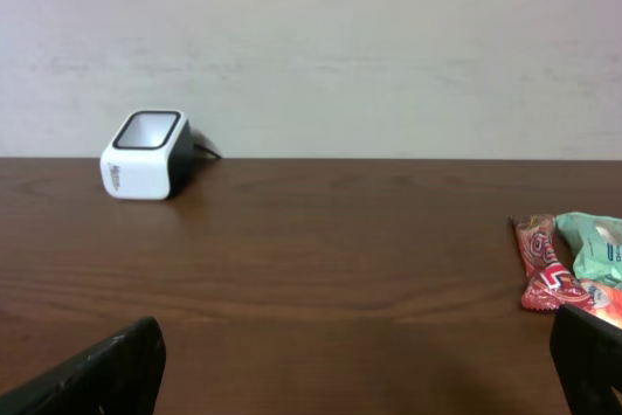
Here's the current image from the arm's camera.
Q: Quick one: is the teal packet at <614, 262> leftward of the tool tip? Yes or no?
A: No.
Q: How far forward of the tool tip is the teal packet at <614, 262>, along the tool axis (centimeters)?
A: 23.5 centimeters forward.
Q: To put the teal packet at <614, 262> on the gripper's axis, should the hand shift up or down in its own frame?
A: Down.
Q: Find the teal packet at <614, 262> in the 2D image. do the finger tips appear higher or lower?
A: Lower.
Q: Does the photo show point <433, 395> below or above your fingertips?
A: Below.
